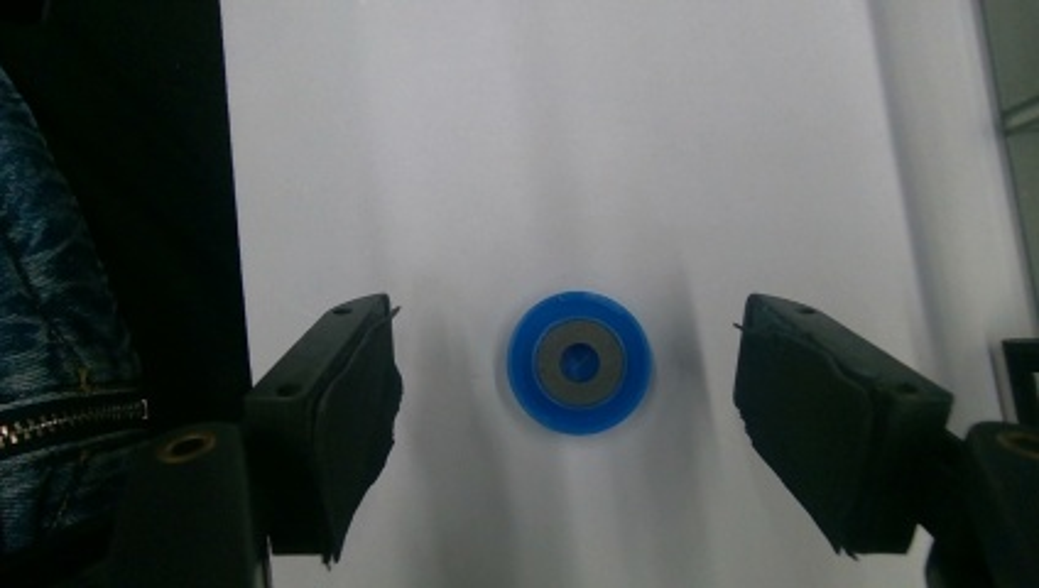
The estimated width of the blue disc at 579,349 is 1.1 in.
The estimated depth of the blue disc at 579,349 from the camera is 4.4 in.
